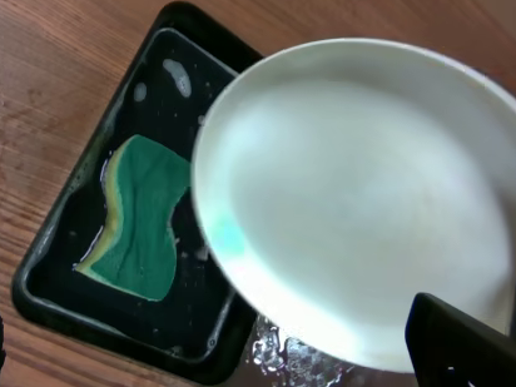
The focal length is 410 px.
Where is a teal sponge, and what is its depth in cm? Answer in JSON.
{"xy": [138, 217], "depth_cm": 31.7}
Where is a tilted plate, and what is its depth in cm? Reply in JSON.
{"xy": [380, 197], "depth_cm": 21.1}
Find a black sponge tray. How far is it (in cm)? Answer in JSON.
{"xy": [48, 278], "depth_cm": 30.4}
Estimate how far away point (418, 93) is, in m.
0.179
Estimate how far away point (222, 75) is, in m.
0.382
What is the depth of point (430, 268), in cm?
20.7
